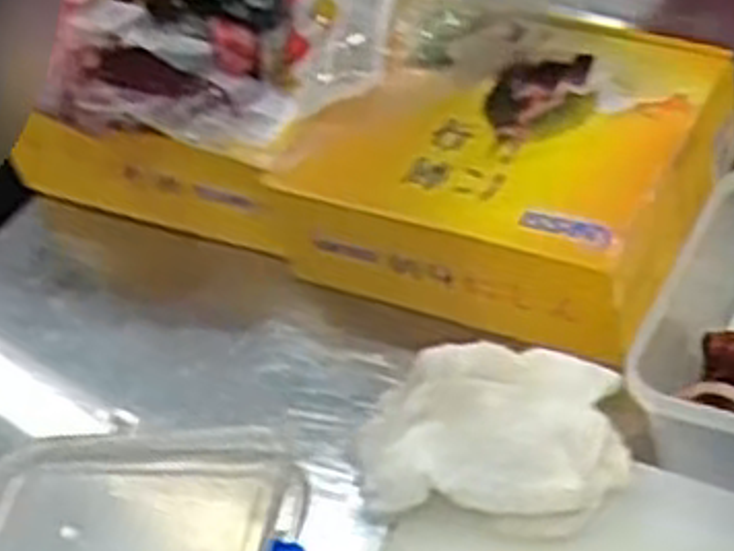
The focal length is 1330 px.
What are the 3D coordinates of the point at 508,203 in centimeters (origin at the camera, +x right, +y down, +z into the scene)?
(7.1, -3.6, 67.2)

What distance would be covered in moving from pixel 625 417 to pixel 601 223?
9.8cm

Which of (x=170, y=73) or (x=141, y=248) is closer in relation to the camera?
(x=170, y=73)

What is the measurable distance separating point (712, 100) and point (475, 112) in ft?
0.42

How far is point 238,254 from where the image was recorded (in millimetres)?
808

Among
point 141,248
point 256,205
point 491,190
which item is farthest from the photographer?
point 141,248

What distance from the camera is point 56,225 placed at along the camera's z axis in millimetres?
883

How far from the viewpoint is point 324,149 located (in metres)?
0.72

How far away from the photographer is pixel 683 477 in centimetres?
60.5

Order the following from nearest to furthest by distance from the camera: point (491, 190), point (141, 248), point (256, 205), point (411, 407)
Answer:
1. point (411, 407)
2. point (491, 190)
3. point (256, 205)
4. point (141, 248)

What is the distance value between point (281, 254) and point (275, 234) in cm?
1.3

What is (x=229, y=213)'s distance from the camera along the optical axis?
783mm

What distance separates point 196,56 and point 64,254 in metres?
0.22

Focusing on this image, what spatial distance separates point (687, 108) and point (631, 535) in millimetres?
238

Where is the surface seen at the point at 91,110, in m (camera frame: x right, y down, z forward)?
(-0.143, -0.089, 0.748)

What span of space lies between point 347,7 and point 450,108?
4.52 inches

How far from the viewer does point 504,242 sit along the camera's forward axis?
25.99 inches

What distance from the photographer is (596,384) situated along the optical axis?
0.64 m

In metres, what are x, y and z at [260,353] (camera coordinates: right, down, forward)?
(-0.055, 0.042, 0.741)

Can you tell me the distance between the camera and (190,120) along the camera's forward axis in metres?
0.74

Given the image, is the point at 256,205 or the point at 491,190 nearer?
the point at 491,190

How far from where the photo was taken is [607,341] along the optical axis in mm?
675

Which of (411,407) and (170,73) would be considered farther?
(170,73)
